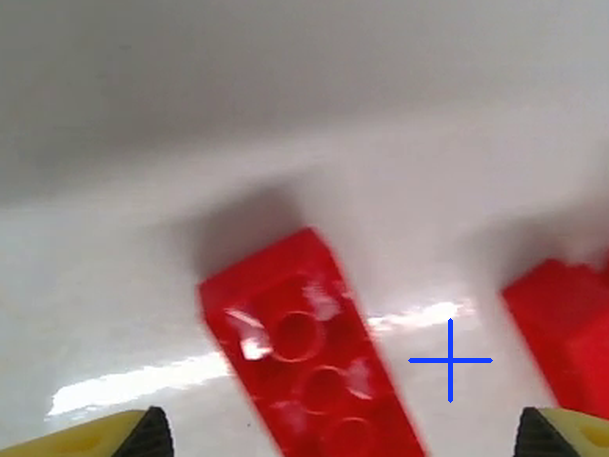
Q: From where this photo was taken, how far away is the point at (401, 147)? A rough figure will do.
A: 0.15 m
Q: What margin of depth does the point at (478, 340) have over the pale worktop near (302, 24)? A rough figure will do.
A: 0.04 m
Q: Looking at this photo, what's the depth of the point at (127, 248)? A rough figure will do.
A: 0.15 m
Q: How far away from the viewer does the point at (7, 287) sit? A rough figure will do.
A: 0.14 m
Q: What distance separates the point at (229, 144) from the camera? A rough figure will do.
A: 0.14 m
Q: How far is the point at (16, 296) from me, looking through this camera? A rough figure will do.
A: 0.14 m
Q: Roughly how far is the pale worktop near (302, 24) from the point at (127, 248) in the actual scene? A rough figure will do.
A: 0.07 m
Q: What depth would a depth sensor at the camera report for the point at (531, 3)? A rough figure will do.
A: 0.15 m
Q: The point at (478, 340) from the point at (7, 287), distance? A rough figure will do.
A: 0.12 m
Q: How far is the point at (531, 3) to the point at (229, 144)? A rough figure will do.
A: 0.08 m
